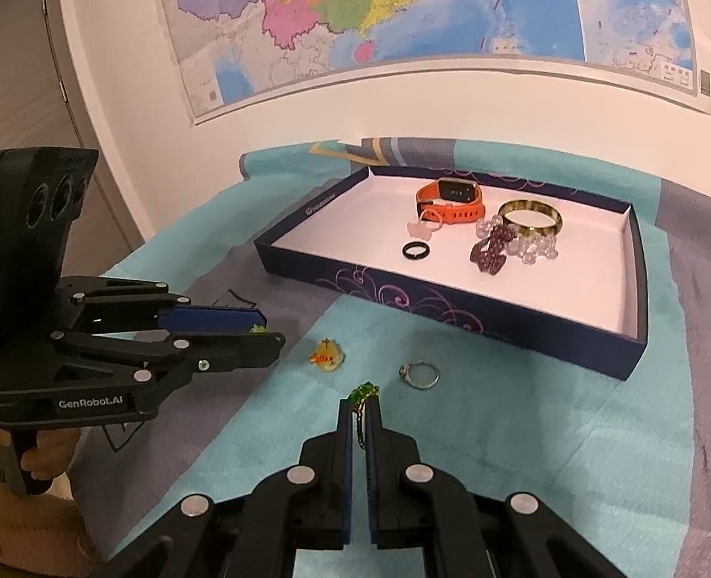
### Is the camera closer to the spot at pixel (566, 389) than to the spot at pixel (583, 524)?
no

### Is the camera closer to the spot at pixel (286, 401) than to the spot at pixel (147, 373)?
no

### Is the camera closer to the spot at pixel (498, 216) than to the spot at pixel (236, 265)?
yes

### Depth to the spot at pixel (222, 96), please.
58.0 cm

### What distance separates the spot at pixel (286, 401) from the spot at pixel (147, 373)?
9.5 cm

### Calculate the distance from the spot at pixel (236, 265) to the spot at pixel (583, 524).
34.6 cm

